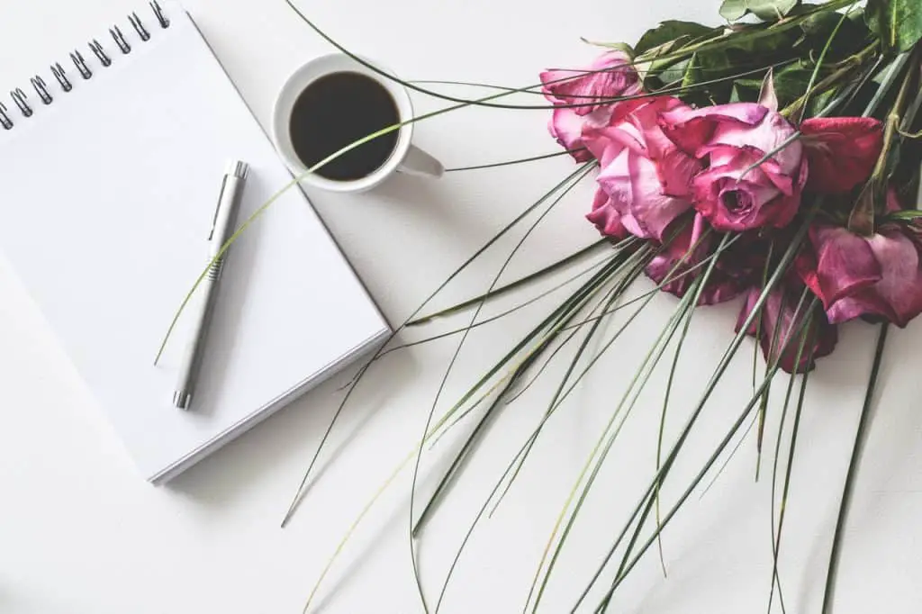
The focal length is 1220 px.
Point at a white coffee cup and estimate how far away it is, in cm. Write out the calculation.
Location: (405, 135)
Endpoints: (281, 90), (442, 174)
Apparent size = sqrt((442 - 281)^2 + (174 - 90)^2) = 182 px
Actual size: about 9.5 cm
Depth = focal length * actual size / apparent size = 1220 * 9.5 / 182 = 63.7 cm
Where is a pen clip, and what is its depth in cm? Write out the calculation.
Location: (218, 207)
Endpoints: (209, 239), (226, 176)
Apparent size = sqrt((226 - 209)^2 + (239 - 176)^2) = 65 px
Actual size: about 3.7 cm
Depth = focal length * actual size / apparent size = 1220 * 3.7 / 65 = 69.4 cm
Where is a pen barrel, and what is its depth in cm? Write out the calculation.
Location: (210, 284)
Endpoints: (181, 408), (238, 162)
Apparent size = sqrt((238 - 181)^2 + (408 - 162)^2) = 253 px
Actual size: about 14.0 cm
Depth = focal length * actual size / apparent size = 1220 * 14.0 / 253 = 67.5 cm
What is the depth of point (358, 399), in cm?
70.1
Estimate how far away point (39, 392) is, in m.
0.706
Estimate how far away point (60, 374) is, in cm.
70.6
